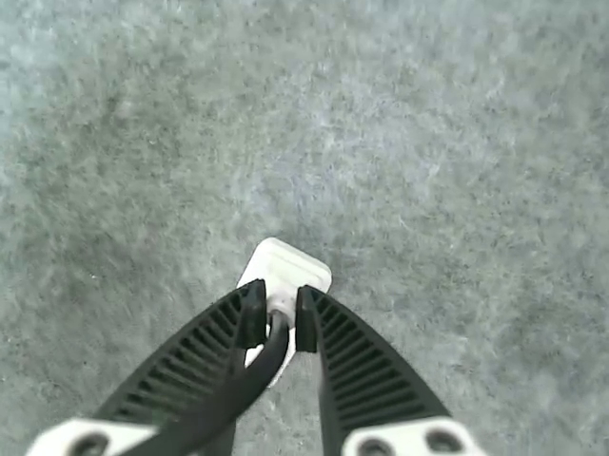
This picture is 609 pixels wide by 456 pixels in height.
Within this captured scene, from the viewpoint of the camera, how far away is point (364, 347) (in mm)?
103

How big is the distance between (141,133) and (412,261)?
0.12m

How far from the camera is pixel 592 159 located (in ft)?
0.54

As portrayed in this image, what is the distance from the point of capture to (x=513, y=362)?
0.17 meters

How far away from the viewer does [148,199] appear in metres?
0.17

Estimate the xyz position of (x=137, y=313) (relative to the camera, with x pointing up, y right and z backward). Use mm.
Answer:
(-34, -71, -173)

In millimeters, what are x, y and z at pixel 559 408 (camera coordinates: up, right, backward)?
(-70, 95, -166)

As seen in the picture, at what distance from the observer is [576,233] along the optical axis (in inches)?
6.49

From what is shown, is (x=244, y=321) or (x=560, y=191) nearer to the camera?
(x=244, y=321)

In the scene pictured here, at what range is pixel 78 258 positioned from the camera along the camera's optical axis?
6.86 inches

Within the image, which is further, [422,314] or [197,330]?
[422,314]

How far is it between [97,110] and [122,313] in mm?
82

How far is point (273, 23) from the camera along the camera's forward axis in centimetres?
17.0

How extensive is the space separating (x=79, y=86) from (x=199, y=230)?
0.08 meters

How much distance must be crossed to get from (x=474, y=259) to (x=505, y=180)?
0.107 ft

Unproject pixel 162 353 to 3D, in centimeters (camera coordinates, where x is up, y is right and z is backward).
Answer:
(-2.8, -3.4, -9.5)

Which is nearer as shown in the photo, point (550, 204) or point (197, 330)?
point (197, 330)

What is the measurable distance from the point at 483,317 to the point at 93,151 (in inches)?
6.62

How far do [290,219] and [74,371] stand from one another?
10.8 centimetres

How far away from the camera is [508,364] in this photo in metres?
0.17

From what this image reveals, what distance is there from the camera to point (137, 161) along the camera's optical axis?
17.3cm
